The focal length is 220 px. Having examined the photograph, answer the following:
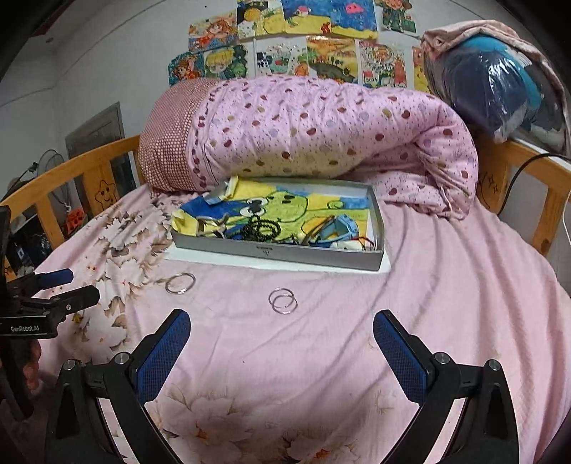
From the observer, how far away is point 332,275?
28.2cm

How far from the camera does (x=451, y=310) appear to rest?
190 mm

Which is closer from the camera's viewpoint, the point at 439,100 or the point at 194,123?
the point at 439,100

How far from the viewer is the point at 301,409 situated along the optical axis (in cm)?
14.6

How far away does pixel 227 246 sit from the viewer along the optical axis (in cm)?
32.5

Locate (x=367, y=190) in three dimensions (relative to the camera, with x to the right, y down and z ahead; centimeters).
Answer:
(19.0, -12.8, 45.0)

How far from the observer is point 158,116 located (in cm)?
50.8

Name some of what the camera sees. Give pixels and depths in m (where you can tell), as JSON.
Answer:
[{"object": "grey tray", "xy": [285, 252], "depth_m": 0.300}, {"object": "large silver bangle", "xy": [180, 282]}]

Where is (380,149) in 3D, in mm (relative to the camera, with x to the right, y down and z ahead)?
(204, -205, 385)

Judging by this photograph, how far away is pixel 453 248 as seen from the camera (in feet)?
0.896

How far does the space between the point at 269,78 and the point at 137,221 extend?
0.527m

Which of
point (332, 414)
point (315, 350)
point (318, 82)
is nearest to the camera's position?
point (332, 414)

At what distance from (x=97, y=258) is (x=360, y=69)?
1310 mm

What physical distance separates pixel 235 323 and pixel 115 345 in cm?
15.7

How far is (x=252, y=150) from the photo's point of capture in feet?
1.429

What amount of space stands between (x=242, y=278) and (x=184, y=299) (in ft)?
0.275

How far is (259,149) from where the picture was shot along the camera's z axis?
16.89 inches

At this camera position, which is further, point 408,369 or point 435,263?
point 435,263
